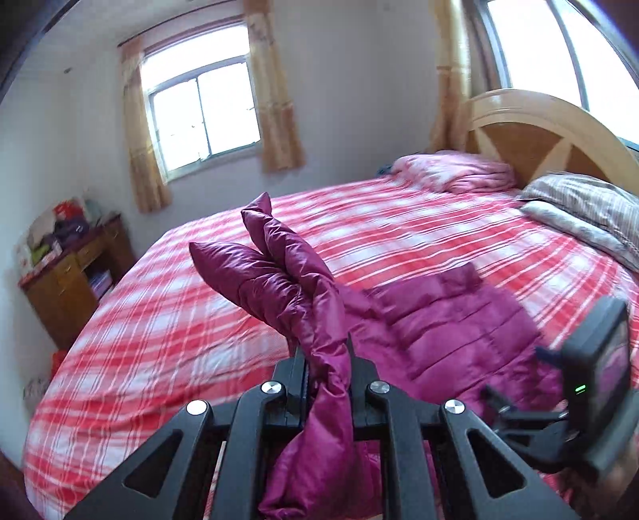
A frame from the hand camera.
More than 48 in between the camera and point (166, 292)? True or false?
false
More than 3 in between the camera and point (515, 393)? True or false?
true
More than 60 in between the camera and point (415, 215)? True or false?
false
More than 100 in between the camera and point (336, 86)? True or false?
false
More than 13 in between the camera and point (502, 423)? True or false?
false
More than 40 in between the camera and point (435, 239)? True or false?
false
